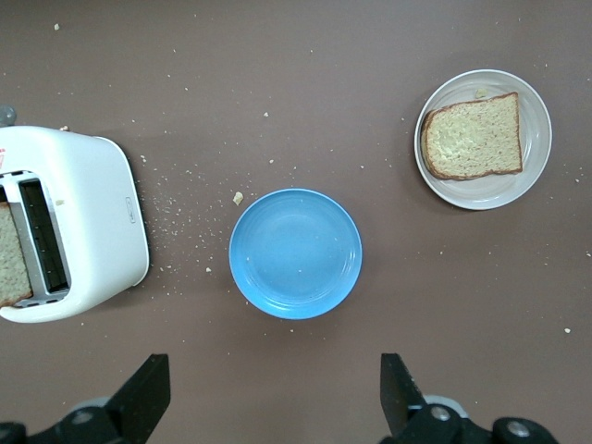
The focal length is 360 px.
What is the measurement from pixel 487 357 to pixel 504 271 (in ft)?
0.469

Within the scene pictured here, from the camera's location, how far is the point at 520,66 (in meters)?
0.522

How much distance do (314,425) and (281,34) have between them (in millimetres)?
617

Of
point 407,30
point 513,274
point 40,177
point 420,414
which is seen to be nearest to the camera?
point 420,414

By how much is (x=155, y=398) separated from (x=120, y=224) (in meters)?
0.392

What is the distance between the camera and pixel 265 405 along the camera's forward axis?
587mm

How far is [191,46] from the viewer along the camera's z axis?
52.3 cm

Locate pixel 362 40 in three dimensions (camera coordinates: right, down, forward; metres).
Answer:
(0.092, -0.271, 0.520)

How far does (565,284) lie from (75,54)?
826mm

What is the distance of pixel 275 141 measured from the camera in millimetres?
538

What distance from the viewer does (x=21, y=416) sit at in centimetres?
59.2

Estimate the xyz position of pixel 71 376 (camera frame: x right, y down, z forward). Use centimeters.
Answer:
(-37.4, 24.8, 58.3)

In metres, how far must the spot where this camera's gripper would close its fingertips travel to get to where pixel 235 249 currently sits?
0.384

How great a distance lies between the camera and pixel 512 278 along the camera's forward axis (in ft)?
1.829

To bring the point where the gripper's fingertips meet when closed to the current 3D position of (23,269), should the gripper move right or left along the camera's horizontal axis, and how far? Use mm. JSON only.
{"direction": "left", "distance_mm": 299}

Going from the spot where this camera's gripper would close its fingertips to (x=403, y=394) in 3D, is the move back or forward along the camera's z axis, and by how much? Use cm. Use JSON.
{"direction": "back", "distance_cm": 4.9}

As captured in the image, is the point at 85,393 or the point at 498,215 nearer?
the point at 498,215

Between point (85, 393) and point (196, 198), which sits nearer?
point (196, 198)

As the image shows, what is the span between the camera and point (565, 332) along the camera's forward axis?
56.6cm

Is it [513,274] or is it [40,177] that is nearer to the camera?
[40,177]

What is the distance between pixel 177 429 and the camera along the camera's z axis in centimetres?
59.4

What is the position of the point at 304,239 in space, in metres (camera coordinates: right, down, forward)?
(0.009, 0.020, 0.548)

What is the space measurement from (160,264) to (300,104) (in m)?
0.327

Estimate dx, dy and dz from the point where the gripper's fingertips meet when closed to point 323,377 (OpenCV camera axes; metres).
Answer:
(0.049, 0.184, 0.416)

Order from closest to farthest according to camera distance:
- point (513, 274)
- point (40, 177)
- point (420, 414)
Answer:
point (420, 414)
point (40, 177)
point (513, 274)

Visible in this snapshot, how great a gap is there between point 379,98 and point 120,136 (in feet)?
1.289

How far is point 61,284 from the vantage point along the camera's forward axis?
1.409 feet
